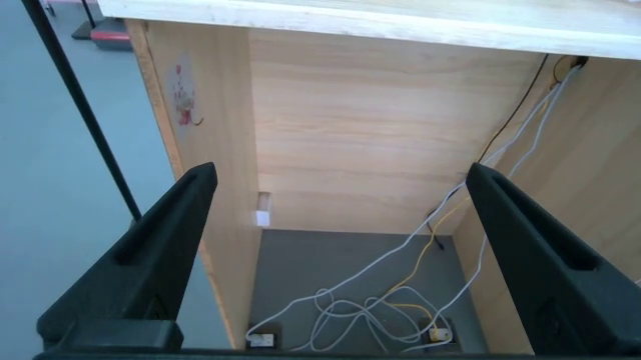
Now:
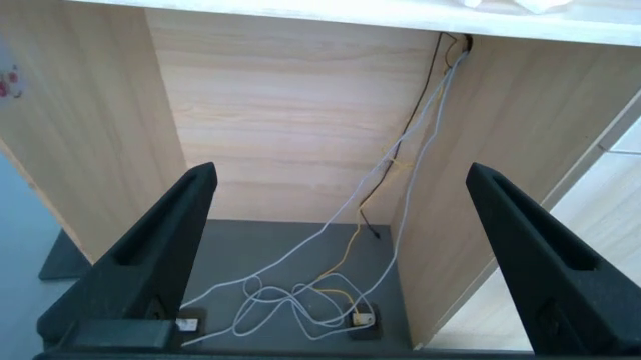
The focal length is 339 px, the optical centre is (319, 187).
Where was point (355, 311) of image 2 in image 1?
[433, 327]
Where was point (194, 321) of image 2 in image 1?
[270, 336]
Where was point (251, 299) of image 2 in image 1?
[325, 313]
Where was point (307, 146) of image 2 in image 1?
[386, 158]
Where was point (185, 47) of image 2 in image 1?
[283, 58]
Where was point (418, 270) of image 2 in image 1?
[500, 285]
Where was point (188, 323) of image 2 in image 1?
[265, 338]
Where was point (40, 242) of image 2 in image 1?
[100, 255]
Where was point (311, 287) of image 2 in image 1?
[384, 301]
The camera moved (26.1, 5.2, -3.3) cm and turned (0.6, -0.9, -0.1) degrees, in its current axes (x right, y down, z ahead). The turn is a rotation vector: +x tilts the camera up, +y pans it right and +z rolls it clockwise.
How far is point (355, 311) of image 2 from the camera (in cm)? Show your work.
Match in image 1: (433, 327)
Lens distortion: small
Corrected for the turn = (433, 327) rotated by (-0.6, 0.9, 0.1) degrees = (439, 332)
Shift in x = 439 - 355 = 84 px
Pixels from centre = 439 - 319 = 120 px
Depth = (focal length * move right - pixels from centre * move ahead) / shift = (339 * 26.1 - 120 * (-3.3)) / 84 = (8847.9 - (-396)) / 84 = 9243.9 / 84 = 110.0 cm
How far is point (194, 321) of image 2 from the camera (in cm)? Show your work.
Match in image 1: (270, 336)
Lens distortion: small
Corrected for the turn = (270, 336) rotated by (-0.6, 0.9, 0.1) degrees = (275, 340)
Shift in x = 275 - 194 = 81 px
Pixels from centre = 275 - 319 = -44 px
Depth = (focal length * move right - pixels from centre * move ahead) / shift = (339 * 26.1 - (-44) * (-3.3)) / 81 = (8847.9 - 145.2) / 81 = 8702.7 / 81 = 107.4 cm
